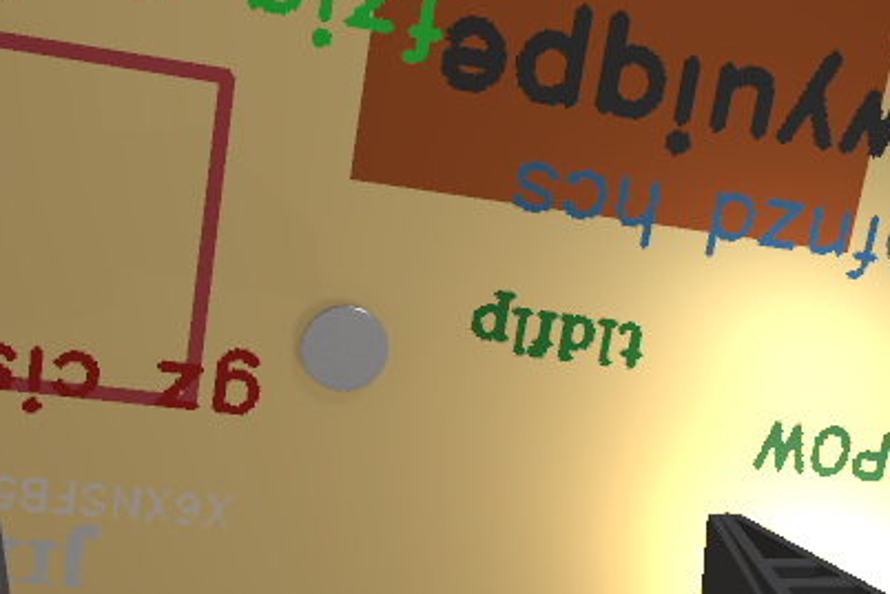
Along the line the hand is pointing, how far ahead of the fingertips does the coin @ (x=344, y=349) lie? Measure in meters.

0.082 meters

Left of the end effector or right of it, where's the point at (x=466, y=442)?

right

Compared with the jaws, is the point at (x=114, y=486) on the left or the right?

left

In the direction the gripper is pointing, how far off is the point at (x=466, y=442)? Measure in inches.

3.4 inches

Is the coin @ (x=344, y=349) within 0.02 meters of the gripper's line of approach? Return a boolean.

true

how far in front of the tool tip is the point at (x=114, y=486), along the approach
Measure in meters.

0.076 meters

